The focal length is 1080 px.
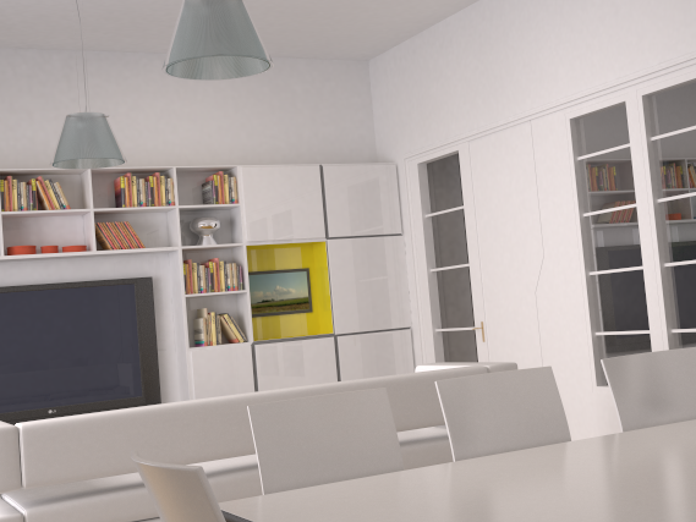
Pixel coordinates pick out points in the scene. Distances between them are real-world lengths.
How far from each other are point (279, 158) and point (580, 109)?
3226 mm

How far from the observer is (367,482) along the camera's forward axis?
116 inches

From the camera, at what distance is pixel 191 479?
203 centimetres

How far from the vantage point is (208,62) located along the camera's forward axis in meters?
4.78

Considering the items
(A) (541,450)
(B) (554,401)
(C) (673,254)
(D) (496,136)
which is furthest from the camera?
(D) (496,136)

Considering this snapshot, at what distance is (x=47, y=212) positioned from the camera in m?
8.39

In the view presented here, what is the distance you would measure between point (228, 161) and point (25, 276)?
6.38 feet

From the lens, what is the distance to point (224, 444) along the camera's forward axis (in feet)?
15.9

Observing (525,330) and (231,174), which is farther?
(231,174)

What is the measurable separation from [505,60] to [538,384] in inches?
184

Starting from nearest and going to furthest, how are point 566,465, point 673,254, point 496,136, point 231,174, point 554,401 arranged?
point 566,465 → point 554,401 → point 673,254 → point 496,136 → point 231,174

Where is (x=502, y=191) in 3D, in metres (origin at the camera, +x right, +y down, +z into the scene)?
(1.17, -0.53, 8.18)

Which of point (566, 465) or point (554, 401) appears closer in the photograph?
point (566, 465)

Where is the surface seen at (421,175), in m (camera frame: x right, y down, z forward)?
(0.64, -0.74, 9.34)

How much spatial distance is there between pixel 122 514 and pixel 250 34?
2067mm

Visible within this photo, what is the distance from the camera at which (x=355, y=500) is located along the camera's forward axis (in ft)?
8.78

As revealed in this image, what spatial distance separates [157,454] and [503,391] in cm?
171

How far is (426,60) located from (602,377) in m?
3.26

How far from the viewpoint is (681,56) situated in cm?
631

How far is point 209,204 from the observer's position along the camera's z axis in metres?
8.93

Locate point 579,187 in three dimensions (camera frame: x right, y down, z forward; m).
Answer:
(1.59, -0.50, 7.35)

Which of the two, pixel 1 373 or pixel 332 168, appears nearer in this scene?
pixel 1 373

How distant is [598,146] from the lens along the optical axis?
7.17 metres
